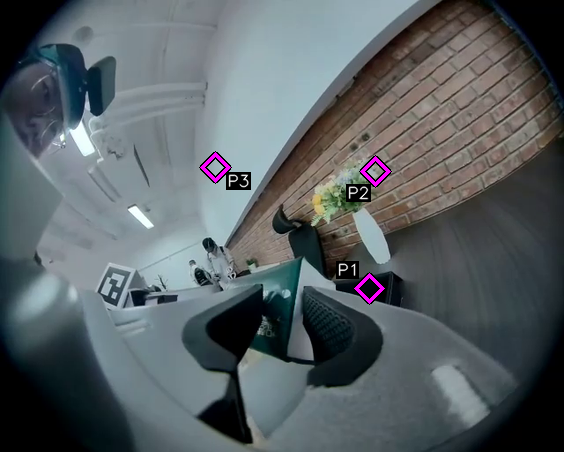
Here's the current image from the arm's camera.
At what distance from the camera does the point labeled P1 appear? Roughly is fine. approx. 27 cm
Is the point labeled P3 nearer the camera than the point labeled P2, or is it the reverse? the point labeled P2
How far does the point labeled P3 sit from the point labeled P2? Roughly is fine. approx. 160 cm
